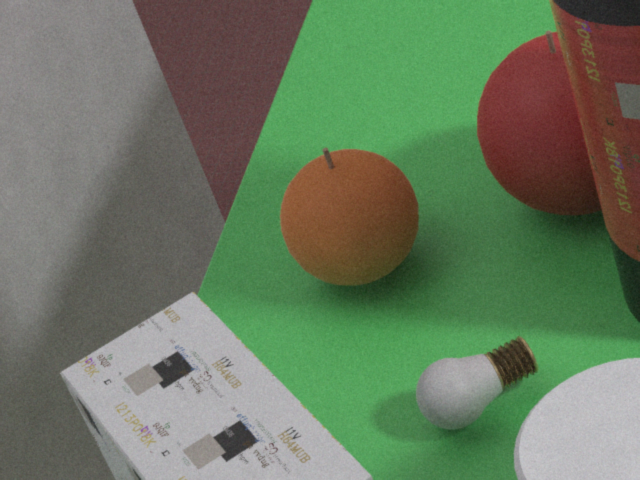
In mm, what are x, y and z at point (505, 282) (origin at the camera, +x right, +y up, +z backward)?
(80, -18, -781)

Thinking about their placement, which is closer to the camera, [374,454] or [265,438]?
[265,438]

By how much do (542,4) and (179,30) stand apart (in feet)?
4.50

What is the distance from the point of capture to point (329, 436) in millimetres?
620

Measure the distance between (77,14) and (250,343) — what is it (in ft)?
1.74

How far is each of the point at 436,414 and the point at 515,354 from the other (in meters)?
0.04

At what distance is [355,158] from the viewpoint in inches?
31.00

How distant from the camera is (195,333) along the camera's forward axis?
68.5cm

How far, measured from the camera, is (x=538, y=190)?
769 millimetres

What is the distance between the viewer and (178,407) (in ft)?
2.15

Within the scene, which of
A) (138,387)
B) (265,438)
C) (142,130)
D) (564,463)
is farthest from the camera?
(142,130)

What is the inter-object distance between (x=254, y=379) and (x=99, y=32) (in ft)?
2.26

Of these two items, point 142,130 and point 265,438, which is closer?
point 265,438

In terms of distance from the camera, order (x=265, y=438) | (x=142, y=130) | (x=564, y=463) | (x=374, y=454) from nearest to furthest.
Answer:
(x=564, y=463), (x=265, y=438), (x=374, y=454), (x=142, y=130)

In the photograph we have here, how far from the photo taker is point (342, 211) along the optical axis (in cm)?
77.1

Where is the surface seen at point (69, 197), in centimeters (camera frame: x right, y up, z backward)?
(-17.2, 2.9, -123.7)

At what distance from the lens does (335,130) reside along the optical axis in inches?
35.78

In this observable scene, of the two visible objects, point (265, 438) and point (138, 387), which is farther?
point (138, 387)

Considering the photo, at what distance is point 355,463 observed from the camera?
1.989ft

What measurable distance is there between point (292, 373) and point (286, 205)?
0.243 feet

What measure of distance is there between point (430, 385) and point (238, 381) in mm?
89

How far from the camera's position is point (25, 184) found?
1.18 metres

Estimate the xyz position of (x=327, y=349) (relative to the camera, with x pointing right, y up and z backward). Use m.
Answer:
(0.003, -0.047, -0.782)
